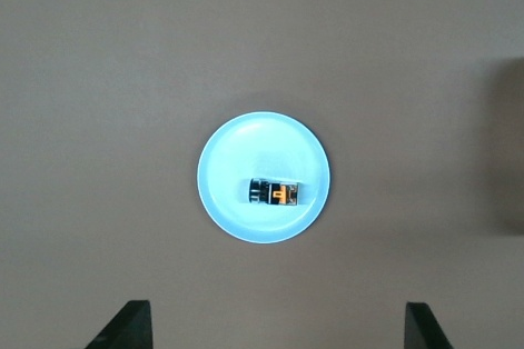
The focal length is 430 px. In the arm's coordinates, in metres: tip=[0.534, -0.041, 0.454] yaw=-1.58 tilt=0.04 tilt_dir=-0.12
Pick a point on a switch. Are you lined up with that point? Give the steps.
Switch: at (276, 192)
Going straight down, the gripper lands at: (297, 194)
Error right in the image ≈ -0.028 m
Error up in the image ≈ 0.004 m
Image right, in the arm's axes = (cos(yaw), sin(yaw)) = (cos(-1.58), sin(-1.58)) = (-0.009, -1.000)
Image up, in the arm's axes = (-sin(yaw), cos(yaw)) = (1.000, -0.009)
Move = error right × image right + error up × image up = -0.028 × (-0.009, -1.000) + 0.004 × (1.000, -0.009) = (0.004, 0.028) m
Goal = tip + move = (0.534, -0.041) + (0.004, 0.028) = (0.538, -0.013) m
Length of the move = √(0.004² + 0.028²) = 0.028 m
Lined up (within 0.02 m)? 0.028 ≥ 0.02, so no
